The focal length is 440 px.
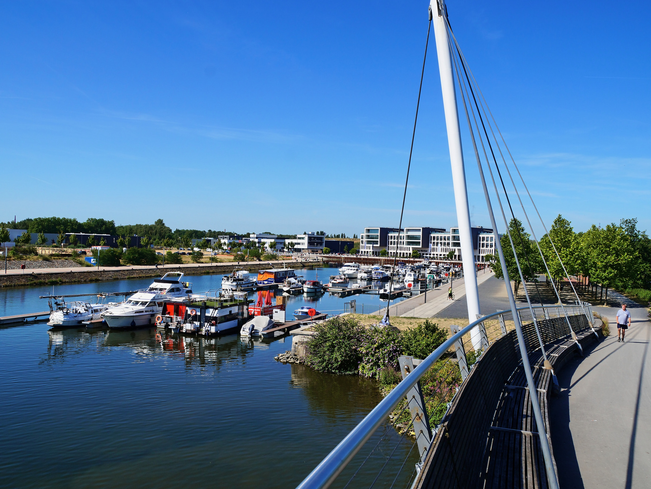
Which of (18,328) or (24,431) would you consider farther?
(18,328)

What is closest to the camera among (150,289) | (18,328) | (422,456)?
(422,456)

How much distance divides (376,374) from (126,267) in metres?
64.2

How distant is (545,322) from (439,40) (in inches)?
354

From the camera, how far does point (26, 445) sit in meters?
12.3

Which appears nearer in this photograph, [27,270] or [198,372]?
[198,372]

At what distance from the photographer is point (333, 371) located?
19.2m

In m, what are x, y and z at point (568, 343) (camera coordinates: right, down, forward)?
(6.74, 2.74, 12.32)

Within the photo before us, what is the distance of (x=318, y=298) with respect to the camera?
5384 cm

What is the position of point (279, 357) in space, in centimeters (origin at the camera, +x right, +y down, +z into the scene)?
(-230, 567, 2205)

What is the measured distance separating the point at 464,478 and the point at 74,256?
81.4 m

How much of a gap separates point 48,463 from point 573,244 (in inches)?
1451

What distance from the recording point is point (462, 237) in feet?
29.9

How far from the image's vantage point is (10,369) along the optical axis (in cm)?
1967

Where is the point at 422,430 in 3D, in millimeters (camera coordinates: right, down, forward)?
(709, 1356, 3227)

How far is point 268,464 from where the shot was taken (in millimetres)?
11215

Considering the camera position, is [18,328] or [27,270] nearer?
[18,328]

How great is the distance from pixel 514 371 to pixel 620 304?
30.8 meters

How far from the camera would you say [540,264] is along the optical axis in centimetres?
4786

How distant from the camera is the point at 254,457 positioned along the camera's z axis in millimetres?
11538

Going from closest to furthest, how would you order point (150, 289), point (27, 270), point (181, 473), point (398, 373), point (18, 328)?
1. point (181, 473)
2. point (398, 373)
3. point (18, 328)
4. point (150, 289)
5. point (27, 270)

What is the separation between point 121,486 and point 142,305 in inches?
908

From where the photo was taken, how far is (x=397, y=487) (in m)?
9.82
